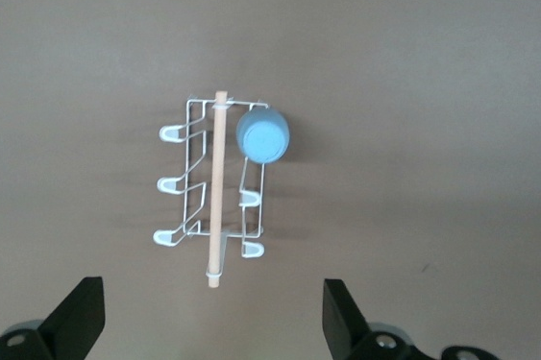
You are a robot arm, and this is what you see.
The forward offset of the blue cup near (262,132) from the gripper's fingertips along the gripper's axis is 0.30 m.
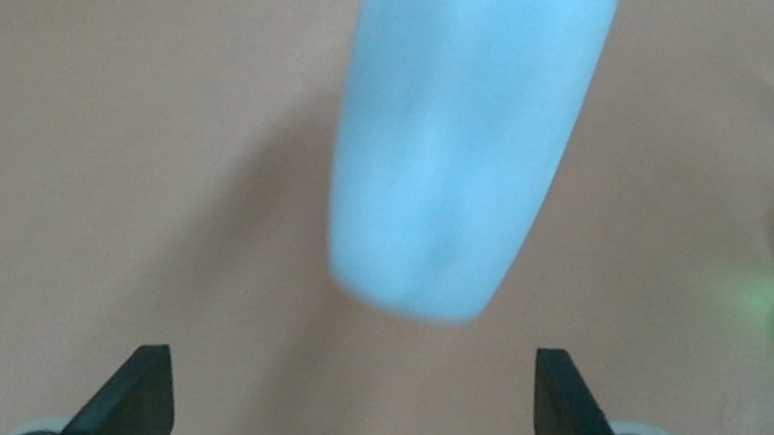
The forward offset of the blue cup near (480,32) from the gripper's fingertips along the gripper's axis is 0.04 m.
